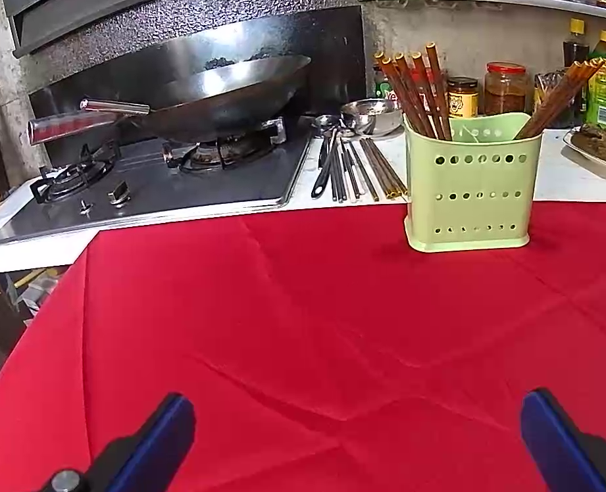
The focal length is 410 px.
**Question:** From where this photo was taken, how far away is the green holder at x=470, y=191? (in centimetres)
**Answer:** It's about 38.2 centimetres away.

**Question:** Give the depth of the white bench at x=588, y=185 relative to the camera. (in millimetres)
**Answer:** Estimated at 513 millimetres.

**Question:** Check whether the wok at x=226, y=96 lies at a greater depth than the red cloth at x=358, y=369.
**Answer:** Yes

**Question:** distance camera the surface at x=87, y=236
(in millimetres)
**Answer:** Close to 615 millimetres.

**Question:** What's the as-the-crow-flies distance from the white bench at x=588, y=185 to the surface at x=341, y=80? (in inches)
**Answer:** It comes to 21.9 inches.

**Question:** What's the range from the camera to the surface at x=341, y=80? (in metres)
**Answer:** It's roughly 0.845 metres from the lens.

